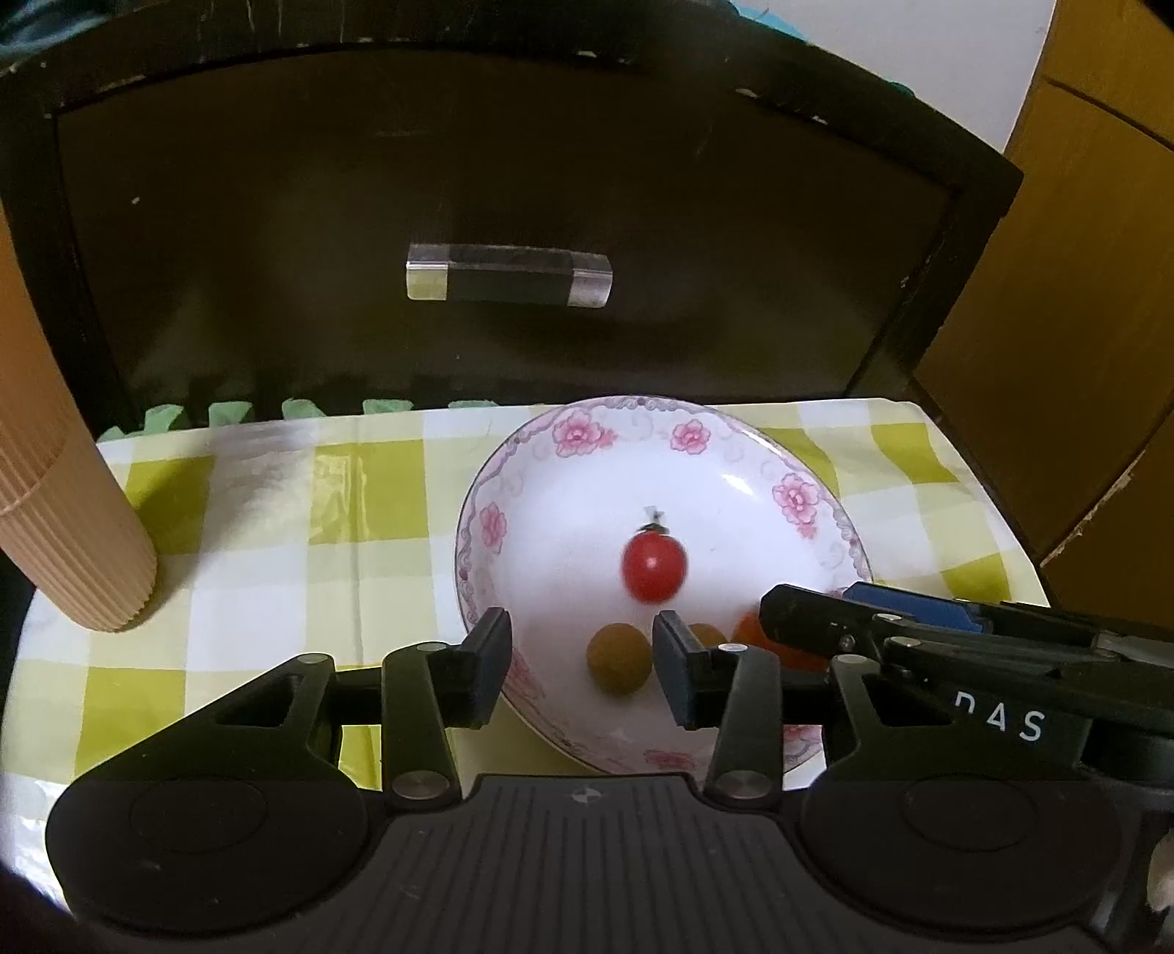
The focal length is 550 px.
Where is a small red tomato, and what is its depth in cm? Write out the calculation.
Location: (654, 565)
Edge pixels: (632, 597), (671, 536)
Apparent span = sqrt((671 - 632)^2 + (597 - 536)^2) = 72 px
Real span ≈ 3.1 cm
Depth = focal length * real span / apparent span = 550 * 3.1 / 72 = 23.7 cm
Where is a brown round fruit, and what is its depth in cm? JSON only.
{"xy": [618, 658], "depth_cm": 19.5}
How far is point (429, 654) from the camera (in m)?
0.105
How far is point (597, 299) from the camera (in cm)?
24.0
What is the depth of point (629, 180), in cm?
21.1
